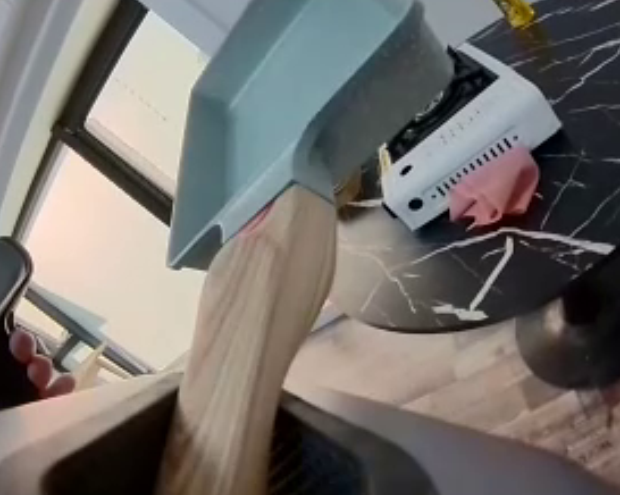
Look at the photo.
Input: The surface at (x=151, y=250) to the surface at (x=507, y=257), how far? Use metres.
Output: 2.060 metres
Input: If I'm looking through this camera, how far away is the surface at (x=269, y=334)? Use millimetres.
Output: 89 millimetres
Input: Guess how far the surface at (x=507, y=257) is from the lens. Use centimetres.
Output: 40.0 centimetres
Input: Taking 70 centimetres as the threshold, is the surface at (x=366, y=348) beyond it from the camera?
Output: Yep
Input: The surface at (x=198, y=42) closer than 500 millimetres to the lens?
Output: Nope
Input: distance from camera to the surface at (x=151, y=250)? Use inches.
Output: 80.5 inches
